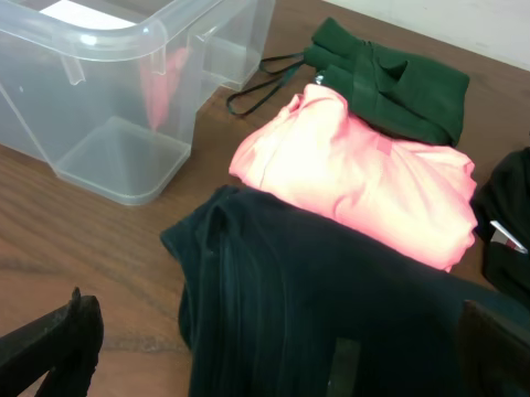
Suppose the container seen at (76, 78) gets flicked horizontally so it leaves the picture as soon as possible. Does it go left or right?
left
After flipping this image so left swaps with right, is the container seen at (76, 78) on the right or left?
right
